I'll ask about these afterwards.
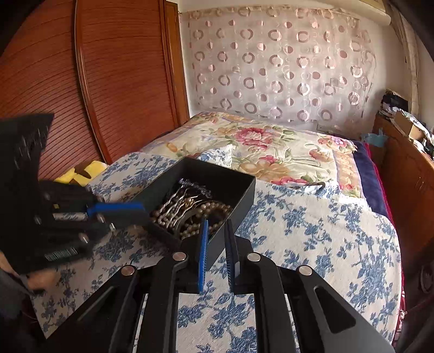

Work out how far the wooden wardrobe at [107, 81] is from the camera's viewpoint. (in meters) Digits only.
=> 0.665
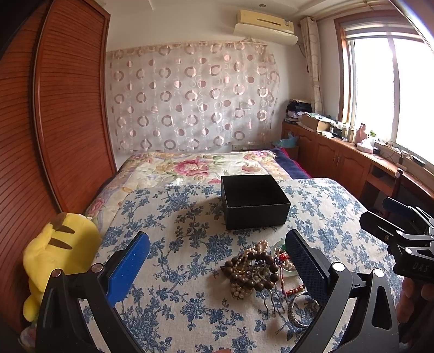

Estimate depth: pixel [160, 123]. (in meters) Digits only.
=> 2.022
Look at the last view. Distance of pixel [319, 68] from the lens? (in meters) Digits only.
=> 1.591
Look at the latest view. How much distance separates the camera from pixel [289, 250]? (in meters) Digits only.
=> 0.100
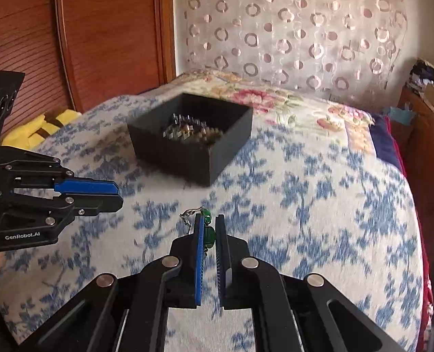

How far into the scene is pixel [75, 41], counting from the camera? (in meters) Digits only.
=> 0.643
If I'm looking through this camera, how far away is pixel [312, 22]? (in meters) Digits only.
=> 1.379
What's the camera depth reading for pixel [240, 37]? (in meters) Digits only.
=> 1.763
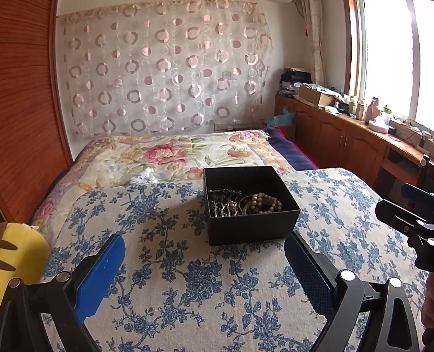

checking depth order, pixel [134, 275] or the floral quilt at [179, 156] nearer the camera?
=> pixel [134, 275]
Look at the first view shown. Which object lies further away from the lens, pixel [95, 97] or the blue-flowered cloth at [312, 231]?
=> pixel [95, 97]
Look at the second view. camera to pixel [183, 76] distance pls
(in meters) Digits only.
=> 1.811
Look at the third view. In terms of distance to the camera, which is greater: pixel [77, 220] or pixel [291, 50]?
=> pixel [291, 50]
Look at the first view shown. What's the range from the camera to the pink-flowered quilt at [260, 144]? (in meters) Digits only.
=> 1.002
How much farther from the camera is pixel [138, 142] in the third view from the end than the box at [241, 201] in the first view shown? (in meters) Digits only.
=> 1.880
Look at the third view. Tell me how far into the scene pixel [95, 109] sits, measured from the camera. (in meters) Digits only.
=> 0.434
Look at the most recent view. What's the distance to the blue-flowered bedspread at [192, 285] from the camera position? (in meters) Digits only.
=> 0.216
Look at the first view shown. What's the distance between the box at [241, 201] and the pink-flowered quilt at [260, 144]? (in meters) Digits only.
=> 0.884
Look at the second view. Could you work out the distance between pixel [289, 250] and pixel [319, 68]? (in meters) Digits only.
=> 2.499
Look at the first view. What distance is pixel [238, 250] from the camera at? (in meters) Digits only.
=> 0.089
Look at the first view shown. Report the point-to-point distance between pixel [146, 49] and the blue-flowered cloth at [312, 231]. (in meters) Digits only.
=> 1.303
